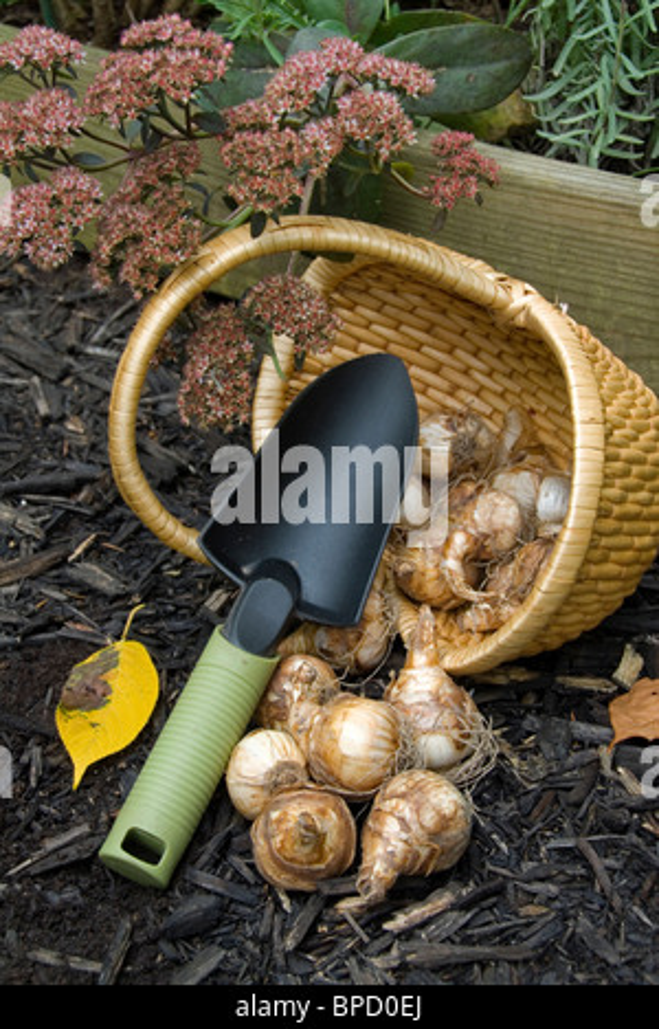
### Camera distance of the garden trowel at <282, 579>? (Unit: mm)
894

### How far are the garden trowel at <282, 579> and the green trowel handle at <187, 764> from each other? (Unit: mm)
125

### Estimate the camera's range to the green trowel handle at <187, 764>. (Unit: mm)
813

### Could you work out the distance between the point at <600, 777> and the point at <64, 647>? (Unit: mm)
290

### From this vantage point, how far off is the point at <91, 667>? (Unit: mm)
885

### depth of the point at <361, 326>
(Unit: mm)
984

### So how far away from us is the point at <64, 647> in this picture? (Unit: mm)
916

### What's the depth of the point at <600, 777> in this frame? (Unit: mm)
853

